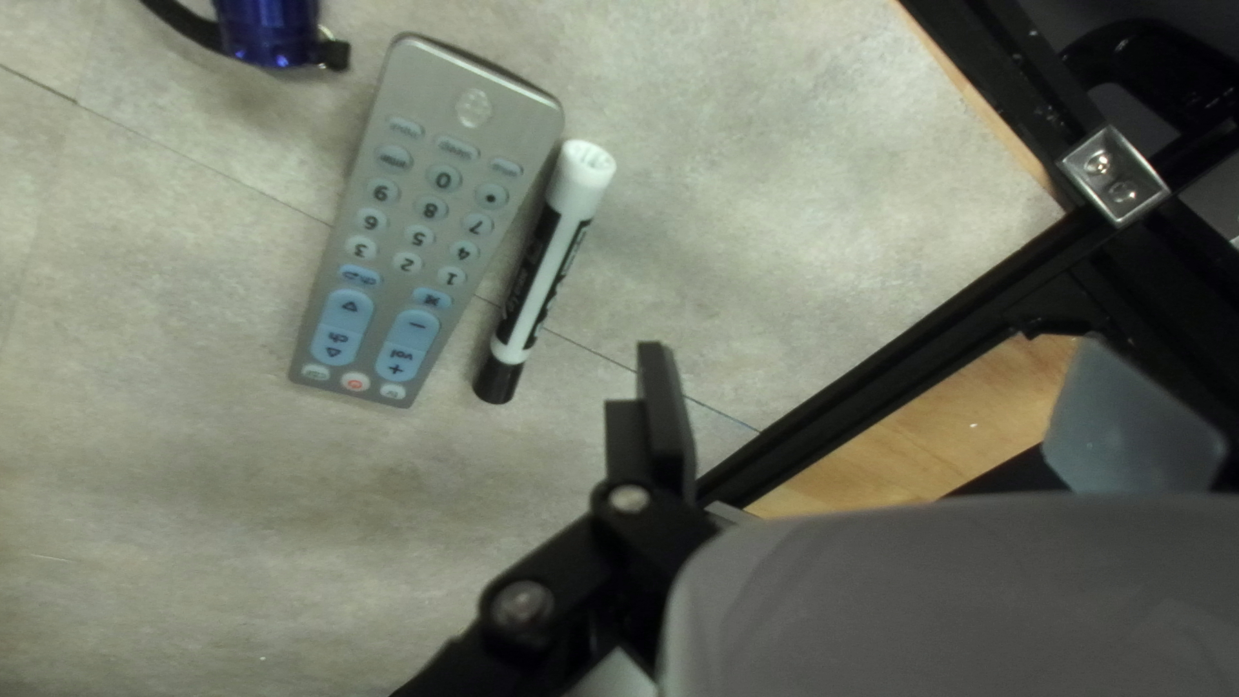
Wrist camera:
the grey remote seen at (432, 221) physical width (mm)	48
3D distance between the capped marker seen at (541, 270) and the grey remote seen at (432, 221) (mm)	45
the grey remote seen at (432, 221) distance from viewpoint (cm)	21.3
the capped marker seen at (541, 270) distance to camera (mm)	243
